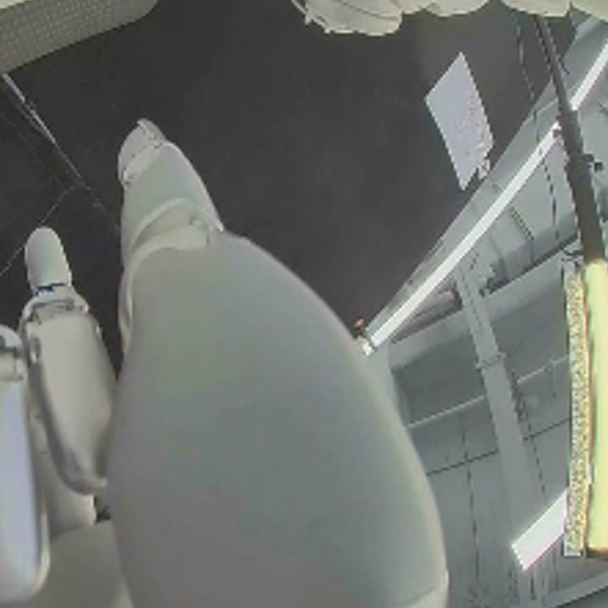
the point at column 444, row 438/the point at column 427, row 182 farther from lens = the point at column 444, row 438
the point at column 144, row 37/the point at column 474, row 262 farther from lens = the point at column 474, row 262
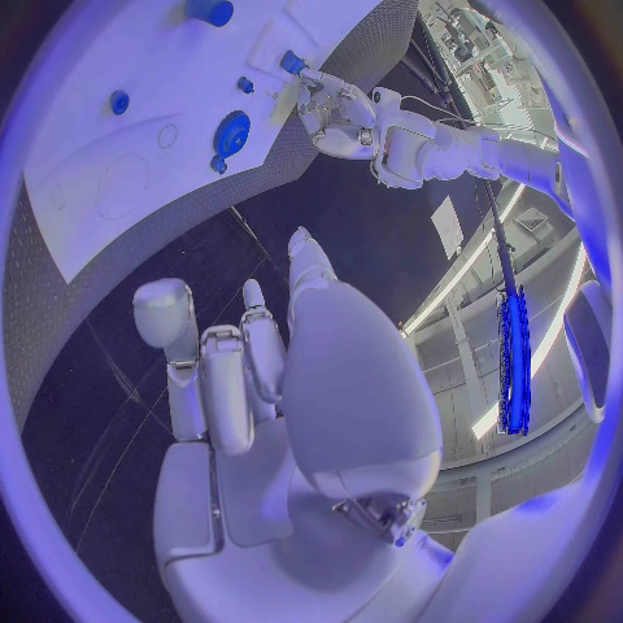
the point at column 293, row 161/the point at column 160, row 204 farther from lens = the point at column 293, row 161
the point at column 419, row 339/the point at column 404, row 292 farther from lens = the point at column 419, row 339
